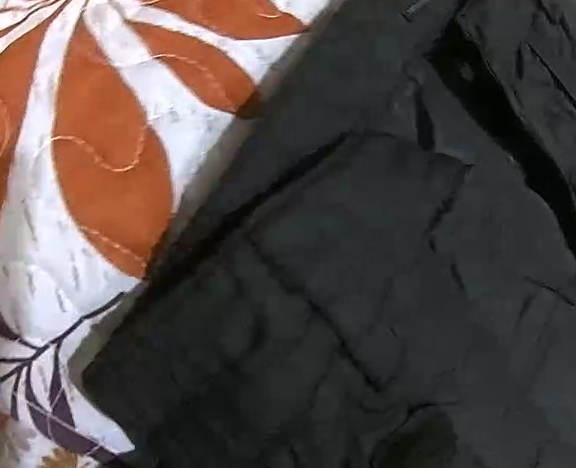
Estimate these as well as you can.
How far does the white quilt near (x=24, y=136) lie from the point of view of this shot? Roughly 3.6 inches.
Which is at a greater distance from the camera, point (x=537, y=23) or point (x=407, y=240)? Point (x=537, y=23).
